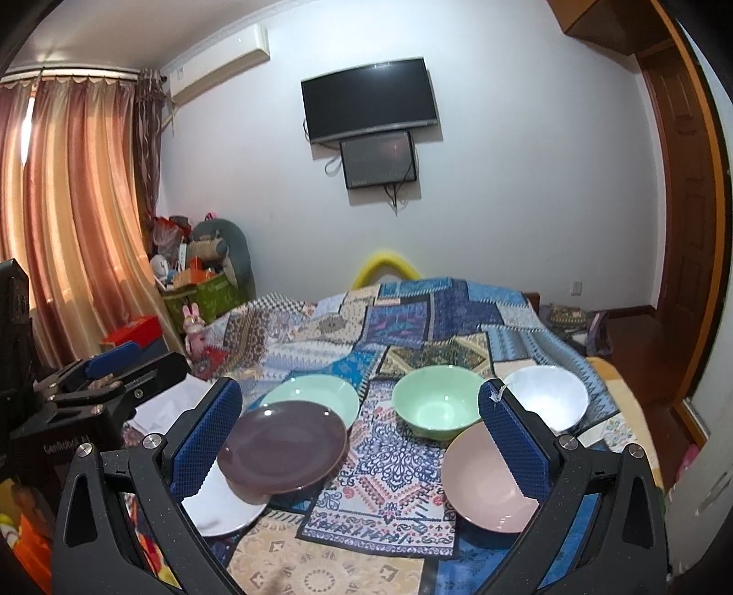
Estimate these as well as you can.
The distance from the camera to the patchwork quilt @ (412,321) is 81.2 centimetres.
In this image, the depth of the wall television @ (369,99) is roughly 124.8 centimetres.
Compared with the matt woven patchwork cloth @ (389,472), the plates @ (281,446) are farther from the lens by 6.0 centimetres.
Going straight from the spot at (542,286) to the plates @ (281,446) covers 172.9 centimetres.
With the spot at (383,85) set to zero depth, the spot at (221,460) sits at -87.7 centimetres.
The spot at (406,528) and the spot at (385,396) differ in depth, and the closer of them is the spot at (406,528).
